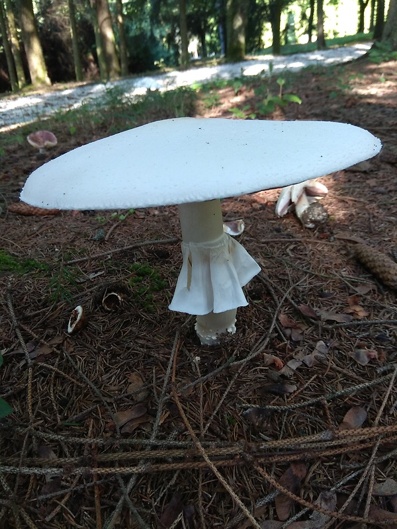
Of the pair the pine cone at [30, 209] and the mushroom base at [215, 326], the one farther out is the pine cone.
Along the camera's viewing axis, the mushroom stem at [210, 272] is 20.5 cm out.
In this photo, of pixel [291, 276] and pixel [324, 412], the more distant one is pixel [291, 276].
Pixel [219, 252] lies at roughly 20.5 cm from the camera.
